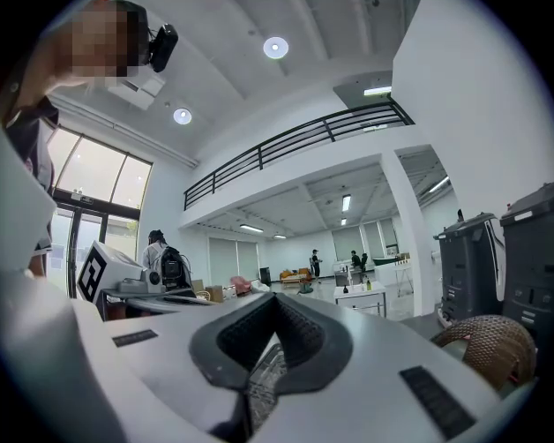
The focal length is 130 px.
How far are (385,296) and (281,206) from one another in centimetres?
278.3

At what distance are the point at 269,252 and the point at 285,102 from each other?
5752 millimetres

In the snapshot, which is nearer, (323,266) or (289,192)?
(289,192)

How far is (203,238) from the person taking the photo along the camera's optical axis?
405.5cm

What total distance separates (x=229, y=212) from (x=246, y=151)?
1467mm

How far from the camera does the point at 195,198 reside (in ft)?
11.12

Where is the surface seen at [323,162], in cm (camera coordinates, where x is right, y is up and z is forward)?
(70.2, 89.8, 188.0)

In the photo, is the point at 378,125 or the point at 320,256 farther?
the point at 320,256

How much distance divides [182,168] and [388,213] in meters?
8.03

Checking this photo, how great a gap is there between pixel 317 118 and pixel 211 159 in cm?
295.1

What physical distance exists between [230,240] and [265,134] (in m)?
3.93

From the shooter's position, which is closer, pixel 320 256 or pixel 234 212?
pixel 234 212

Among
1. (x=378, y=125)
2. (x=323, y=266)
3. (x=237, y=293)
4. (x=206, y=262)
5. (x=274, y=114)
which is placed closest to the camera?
(x=378, y=125)

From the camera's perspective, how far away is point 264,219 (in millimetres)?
4192

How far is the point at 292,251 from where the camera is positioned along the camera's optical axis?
586.5 centimetres

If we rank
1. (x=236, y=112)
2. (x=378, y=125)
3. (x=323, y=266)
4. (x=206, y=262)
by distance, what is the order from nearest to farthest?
(x=378, y=125) → (x=236, y=112) → (x=206, y=262) → (x=323, y=266)

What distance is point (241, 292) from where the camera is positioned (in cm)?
465.8

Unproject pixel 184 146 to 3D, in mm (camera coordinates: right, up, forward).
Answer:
(-3193, 2615, 3768)

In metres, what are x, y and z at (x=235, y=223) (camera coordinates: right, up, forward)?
(-1.395, -0.070, 4.316)

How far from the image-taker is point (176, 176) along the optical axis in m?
3.50

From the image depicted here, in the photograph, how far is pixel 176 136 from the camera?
3.41 m

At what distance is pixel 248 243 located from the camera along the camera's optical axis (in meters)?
5.88

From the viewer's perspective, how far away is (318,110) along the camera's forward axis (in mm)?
2321
